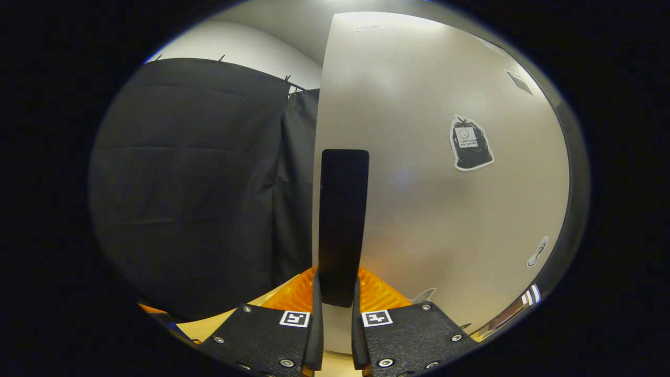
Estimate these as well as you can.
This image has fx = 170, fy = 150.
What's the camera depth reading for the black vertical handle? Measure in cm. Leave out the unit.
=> 11.6
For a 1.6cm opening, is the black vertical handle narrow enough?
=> no
